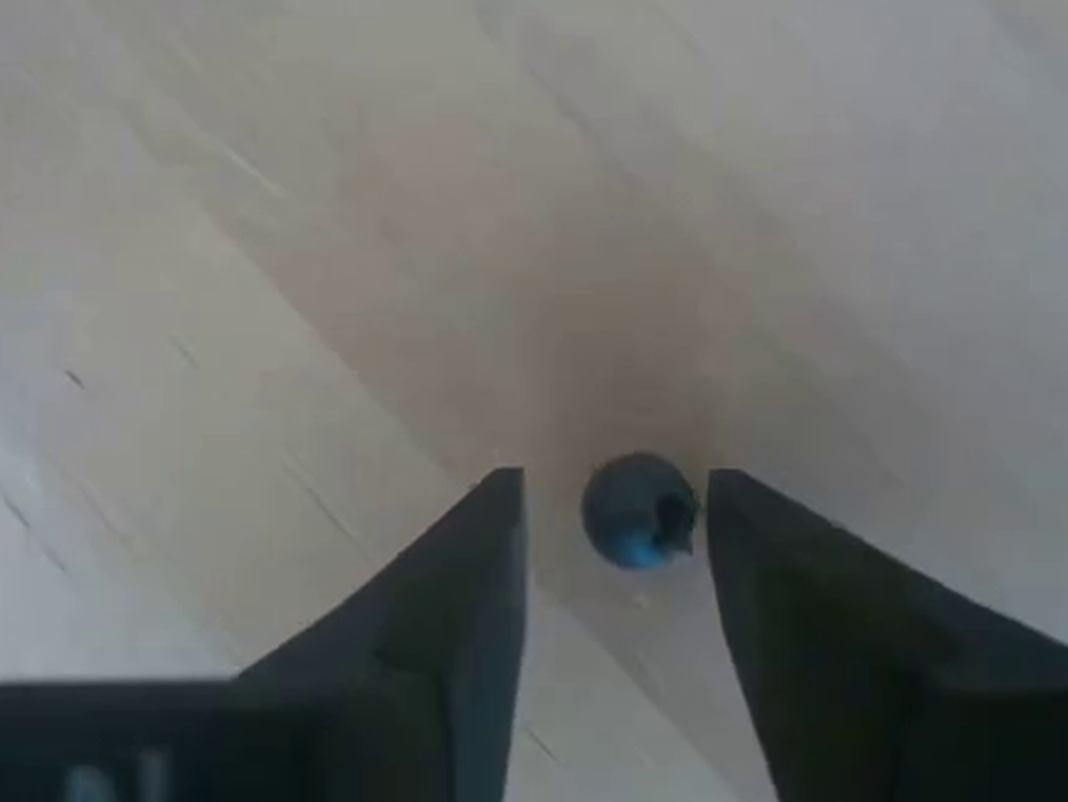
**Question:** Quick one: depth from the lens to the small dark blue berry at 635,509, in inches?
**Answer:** 4.1in

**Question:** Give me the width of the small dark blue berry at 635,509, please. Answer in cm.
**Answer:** 1.5cm

